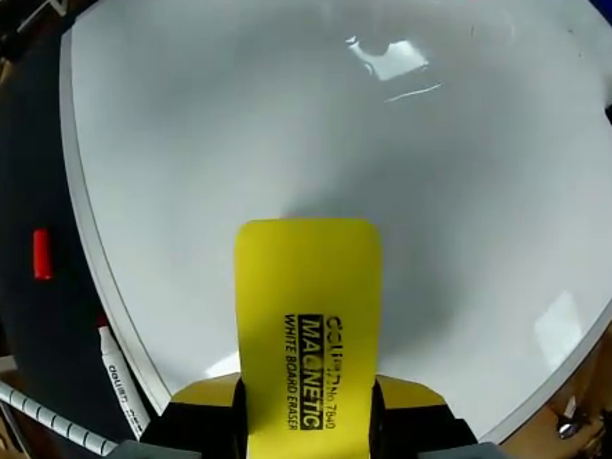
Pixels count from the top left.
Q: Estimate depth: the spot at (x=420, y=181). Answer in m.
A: 0.156 meters
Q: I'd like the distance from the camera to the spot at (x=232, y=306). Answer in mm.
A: 148 millimeters
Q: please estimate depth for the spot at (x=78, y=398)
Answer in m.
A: 0.141 meters
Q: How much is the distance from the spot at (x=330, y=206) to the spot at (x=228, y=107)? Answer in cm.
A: 9.2 centimeters
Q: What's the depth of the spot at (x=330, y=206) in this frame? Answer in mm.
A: 155 millimeters
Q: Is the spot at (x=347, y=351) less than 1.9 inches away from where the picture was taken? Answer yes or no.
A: no
